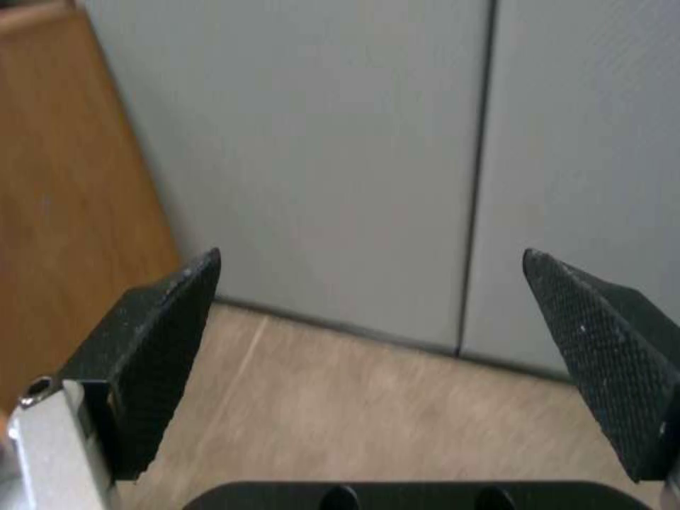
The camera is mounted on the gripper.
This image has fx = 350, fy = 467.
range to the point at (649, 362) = 0.072 meters
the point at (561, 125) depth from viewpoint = 0.362 meters
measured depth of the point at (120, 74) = 0.543 meters
